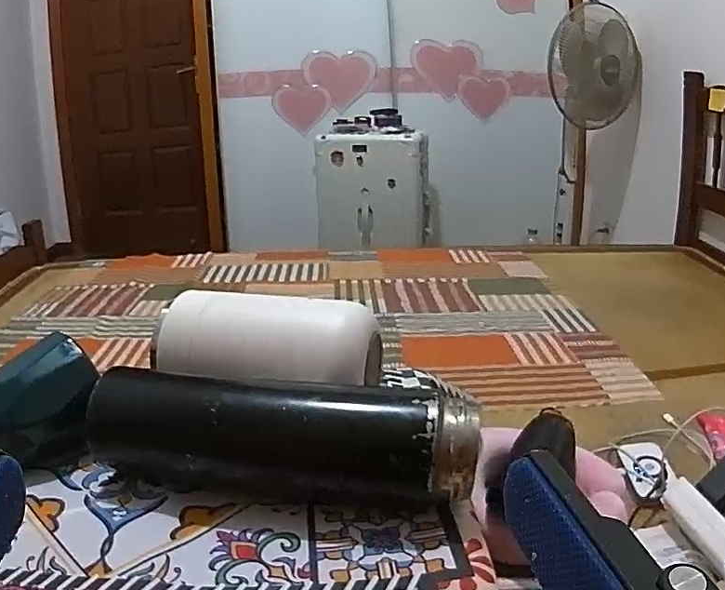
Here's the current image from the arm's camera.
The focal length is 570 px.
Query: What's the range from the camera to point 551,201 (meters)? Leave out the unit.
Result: 2.261
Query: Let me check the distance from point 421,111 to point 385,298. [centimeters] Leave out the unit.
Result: 124.1
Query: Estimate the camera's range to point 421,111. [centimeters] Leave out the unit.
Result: 212.6
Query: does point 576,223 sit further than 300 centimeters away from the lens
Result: no
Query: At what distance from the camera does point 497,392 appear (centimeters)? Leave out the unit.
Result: 77.7
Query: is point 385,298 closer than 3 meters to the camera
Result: yes
